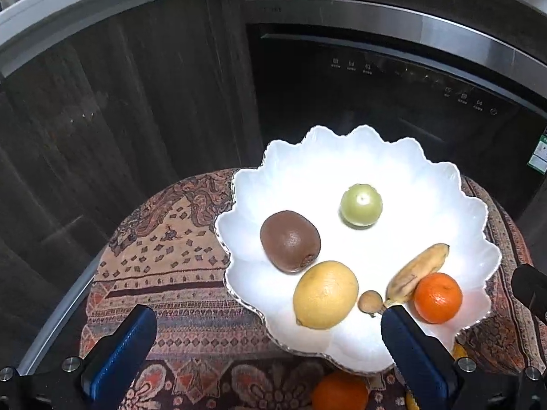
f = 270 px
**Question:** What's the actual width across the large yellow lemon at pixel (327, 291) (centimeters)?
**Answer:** 5.0

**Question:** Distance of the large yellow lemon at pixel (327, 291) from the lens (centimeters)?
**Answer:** 21.3

